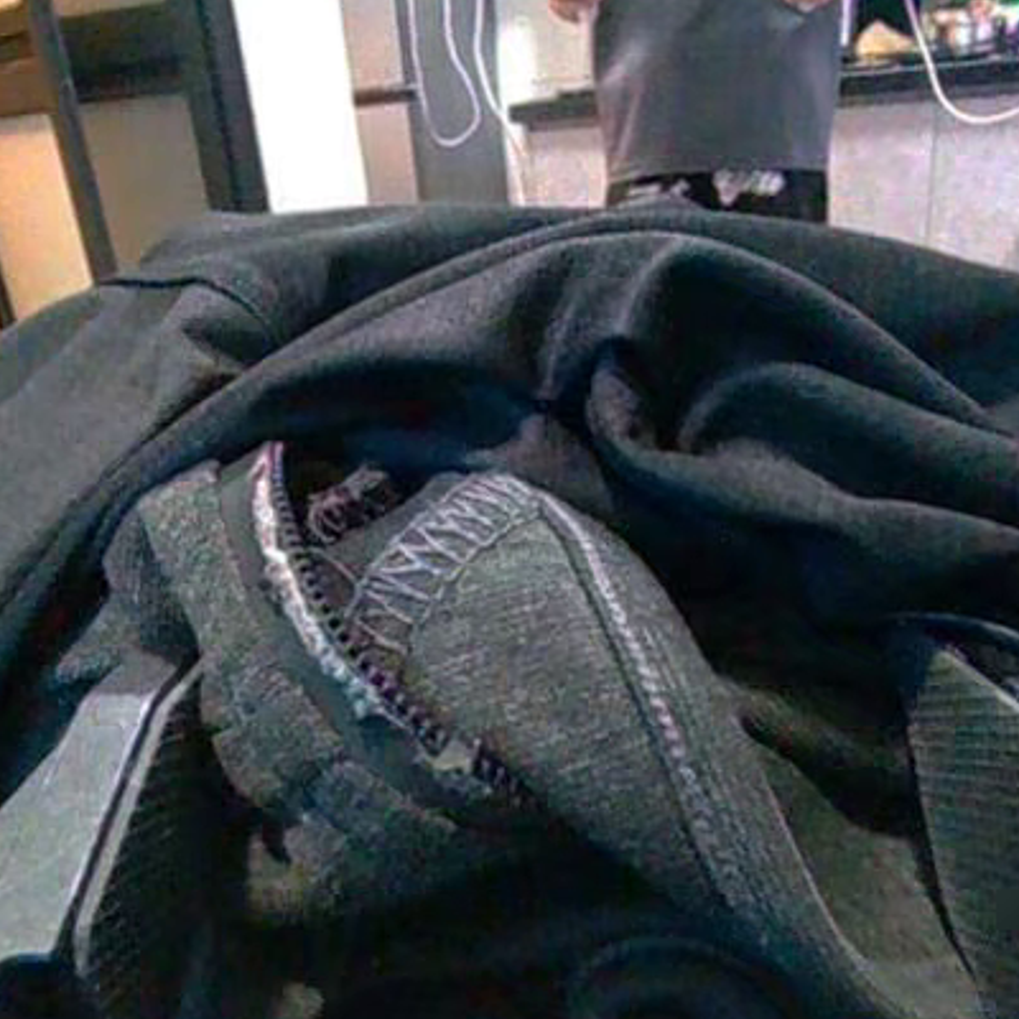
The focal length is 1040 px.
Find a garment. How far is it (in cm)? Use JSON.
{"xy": [678, 52], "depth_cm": 121.2}
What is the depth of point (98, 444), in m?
0.113
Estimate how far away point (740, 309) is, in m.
0.108
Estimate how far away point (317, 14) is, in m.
1.120
